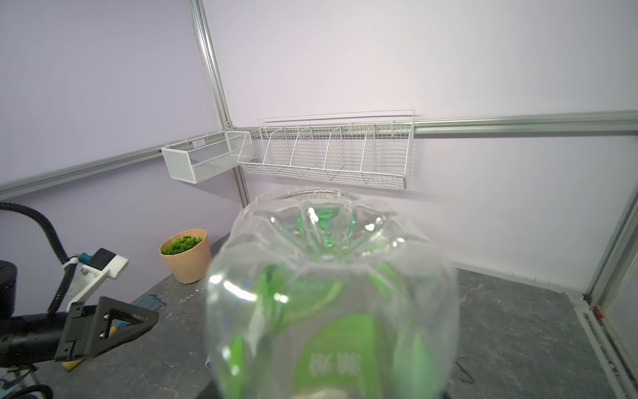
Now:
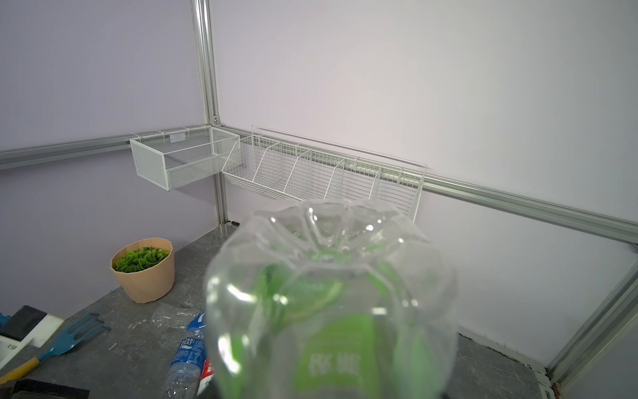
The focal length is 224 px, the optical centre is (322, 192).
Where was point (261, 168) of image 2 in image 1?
[273, 158]
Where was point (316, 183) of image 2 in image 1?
[321, 158]
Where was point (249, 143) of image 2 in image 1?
[258, 138]
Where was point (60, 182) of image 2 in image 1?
[114, 188]
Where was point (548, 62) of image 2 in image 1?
out of view
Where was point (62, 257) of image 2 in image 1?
[123, 250]
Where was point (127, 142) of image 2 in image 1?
[159, 150]
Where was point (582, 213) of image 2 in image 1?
[576, 115]
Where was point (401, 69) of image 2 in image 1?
[374, 29]
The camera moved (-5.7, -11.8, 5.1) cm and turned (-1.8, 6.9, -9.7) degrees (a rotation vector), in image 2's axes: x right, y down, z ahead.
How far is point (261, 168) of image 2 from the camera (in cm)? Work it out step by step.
Match in image 1: (273, 158)
Lens distortion: small
Corrected for the turn = (273, 158) rotated by (1.8, -6.9, 9.7) degrees = (251, 139)
Shift in y = 139 - 168 = -29 px
Pixels from centre = 139 - 192 = -53 px
Depth = (focal length × move down - pixels from centre × move ahead) / shift = (224 × (-11.8) - (-53) × 5.1) / (-29) = (-2643.2 - (-270.3)) / (-29) = -2372.9 / (-29) = 81.8 cm
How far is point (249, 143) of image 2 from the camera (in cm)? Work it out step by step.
Match in image 1: (258, 138)
Lens distortion: small
Corrected for the turn = (258, 138) rotated by (1.8, -6.9, 9.7) degrees = (238, 115)
Shift in y = 115 - 143 = -28 px
Pixels from centre = 115 - 192 = -77 px
Depth = (focal length × move down - pixels from centre × move ahead) / shift = (224 × (-11.8) - (-77) × 5.1) / (-28) = (-2643.2 - (-392.7)) / (-28) = -2250.5 / (-28) = 80.4 cm
